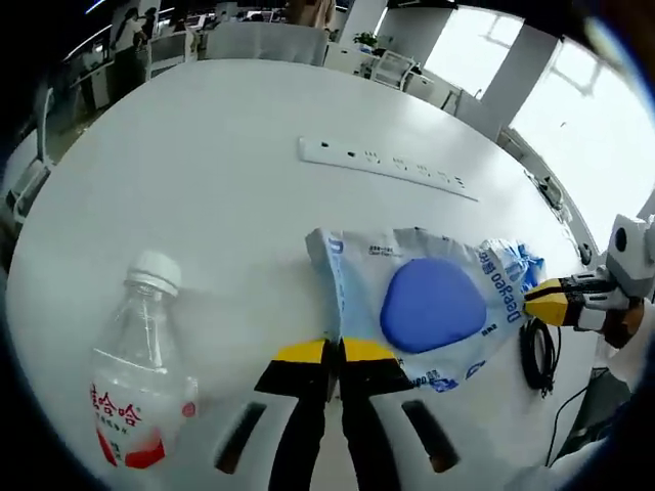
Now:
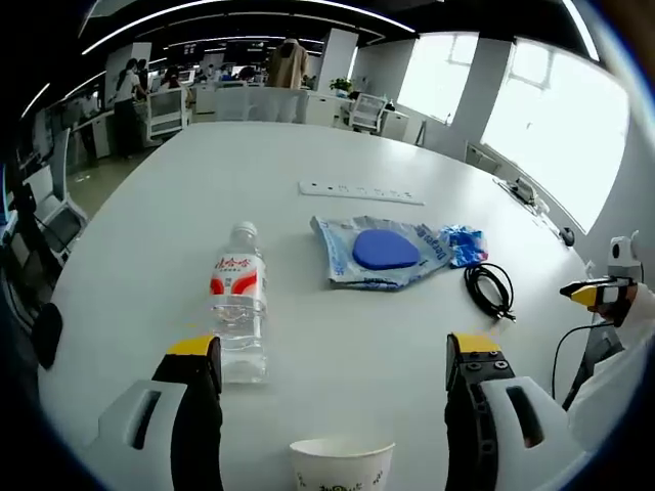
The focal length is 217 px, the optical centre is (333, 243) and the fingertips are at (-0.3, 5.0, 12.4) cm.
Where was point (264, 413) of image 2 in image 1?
out of view
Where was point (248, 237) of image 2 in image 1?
[152, 303]
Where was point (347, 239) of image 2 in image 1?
[375, 282]
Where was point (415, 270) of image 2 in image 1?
[477, 348]
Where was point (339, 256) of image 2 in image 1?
[351, 323]
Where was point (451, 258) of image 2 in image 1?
[523, 318]
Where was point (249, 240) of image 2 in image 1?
[158, 308]
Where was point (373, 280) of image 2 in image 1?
[411, 383]
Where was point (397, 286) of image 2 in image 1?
[448, 386]
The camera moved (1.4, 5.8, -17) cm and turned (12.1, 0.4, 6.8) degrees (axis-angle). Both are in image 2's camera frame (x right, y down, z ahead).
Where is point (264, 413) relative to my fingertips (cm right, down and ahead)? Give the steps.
Match in image 1: out of view, so can't triangulate
Estimated depth ≈ 13.5 cm
Right of the camera ≈ -5.9 cm
Down from the camera ≈ 14.6 cm
Offset = (right, down, depth) - fingertips = (-5.9, 14.6, 13.5) - (-0.3, 5.0, 12.4) = (-5.6, 9.6, 1.1) cm
If I closed now, would that point be between the fingertips? no
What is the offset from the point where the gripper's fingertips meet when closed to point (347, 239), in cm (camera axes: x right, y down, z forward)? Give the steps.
Match in image 1: (375, 282)
Lens distortion: small
With the camera's turn undone = (375, 282) rotated by (-12.1, -0.4, -6.8) degrees = (383, 326)
Disparity in y = 326 - 239 = 87 px
Pixels from centre = 326 - 243 = 83 px
Depth = (focal length × move down - pixels from centre × move ahead) / disparity = (217 × 5.8 - 83 × (-17)) / 87 = (1258.6 - (-1411)) / 87 = 2669.6 / 87 = 30.7 cm
Right of the camera = (x - centre x) × depth / focal length = (347 - 333) × 30.7 / 217 = 2.0 cm
Down from the camera = (y - centre y) × depth / focal length = (239 - 243) × 30.7 / 217 = -0.6 cm
Offset = (right, down, depth) - fingertips = (2.0, -0.6, 30.7) - (-0.3, 5.0, 12.4) = (2.3, -5.6, 18.3) cm
If I closed now, would that point be between the fingertips? no
